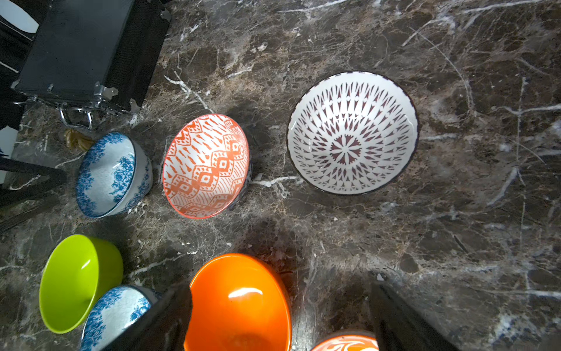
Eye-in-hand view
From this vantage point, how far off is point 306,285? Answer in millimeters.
221 millimeters.

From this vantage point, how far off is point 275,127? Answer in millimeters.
272 millimeters.

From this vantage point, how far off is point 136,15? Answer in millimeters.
335 millimeters.

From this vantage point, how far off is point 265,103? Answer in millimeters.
286 millimeters.

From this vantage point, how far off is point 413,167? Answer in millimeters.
213 millimeters.

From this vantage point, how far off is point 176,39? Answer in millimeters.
376 millimeters.

